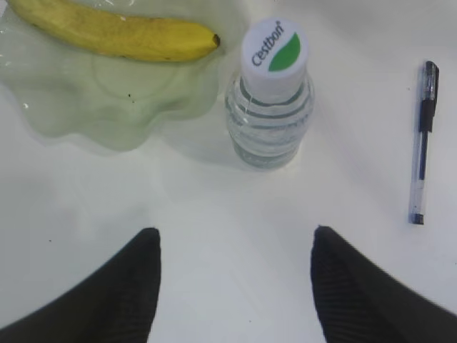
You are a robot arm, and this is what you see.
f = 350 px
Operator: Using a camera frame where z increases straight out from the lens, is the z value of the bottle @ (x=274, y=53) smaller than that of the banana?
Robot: yes
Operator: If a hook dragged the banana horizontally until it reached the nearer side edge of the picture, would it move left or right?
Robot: left
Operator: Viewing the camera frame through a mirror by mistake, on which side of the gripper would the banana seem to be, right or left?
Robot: right
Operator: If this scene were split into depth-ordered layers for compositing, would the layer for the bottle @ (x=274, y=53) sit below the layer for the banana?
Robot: no
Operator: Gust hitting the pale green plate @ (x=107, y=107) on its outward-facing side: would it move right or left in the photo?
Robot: right
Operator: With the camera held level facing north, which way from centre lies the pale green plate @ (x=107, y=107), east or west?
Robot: west
